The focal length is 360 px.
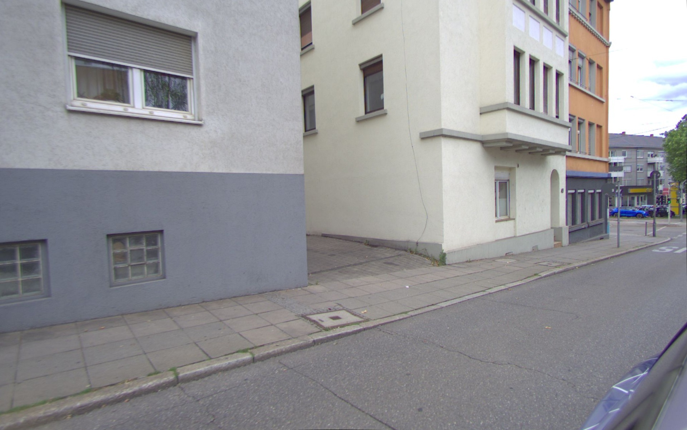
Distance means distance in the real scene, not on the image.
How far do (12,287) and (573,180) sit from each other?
66.2 feet

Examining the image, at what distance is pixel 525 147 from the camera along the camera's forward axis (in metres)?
12.9

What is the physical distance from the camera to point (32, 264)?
14.4 ft

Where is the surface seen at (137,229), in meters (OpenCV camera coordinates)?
(-2.83, 0.25, 5.00)

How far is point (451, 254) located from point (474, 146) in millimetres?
3473

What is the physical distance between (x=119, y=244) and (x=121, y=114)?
1.74 metres

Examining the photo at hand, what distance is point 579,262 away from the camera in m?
10.9

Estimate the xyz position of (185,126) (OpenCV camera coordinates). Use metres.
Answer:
(-2.34, -1.23, 5.41)

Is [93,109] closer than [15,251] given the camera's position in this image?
No

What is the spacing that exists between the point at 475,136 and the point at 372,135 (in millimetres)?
3296

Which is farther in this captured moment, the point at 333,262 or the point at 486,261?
the point at 486,261

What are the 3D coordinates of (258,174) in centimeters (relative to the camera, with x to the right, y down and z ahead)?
(-141, -61, 622)

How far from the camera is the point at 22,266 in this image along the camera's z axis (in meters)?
4.24

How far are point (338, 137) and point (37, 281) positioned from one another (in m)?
10.4

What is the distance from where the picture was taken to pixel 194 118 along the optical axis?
5662 millimetres

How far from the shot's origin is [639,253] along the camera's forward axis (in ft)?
46.9

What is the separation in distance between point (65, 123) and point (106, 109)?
55 cm

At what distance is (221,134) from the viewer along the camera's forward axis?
5.79 metres

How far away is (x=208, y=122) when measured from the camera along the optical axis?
5.64 metres

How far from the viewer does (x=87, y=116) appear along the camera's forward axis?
4622 mm

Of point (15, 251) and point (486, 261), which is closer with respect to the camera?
point (15, 251)

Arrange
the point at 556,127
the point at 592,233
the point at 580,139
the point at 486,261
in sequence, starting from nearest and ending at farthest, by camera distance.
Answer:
the point at 486,261
the point at 556,127
the point at 580,139
the point at 592,233

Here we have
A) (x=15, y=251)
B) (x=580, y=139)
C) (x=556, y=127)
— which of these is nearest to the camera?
(x=15, y=251)
